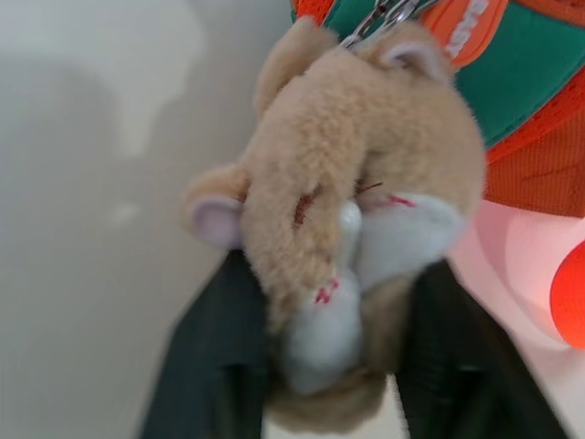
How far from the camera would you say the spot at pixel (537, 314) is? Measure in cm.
18.5 centimetres
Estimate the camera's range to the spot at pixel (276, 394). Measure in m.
0.076 metres
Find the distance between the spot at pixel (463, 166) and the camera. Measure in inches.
2.9 inches
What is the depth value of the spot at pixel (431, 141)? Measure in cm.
7.1 centimetres
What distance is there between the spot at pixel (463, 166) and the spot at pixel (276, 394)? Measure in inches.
2.1 inches
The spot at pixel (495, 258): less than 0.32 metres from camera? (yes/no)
Yes
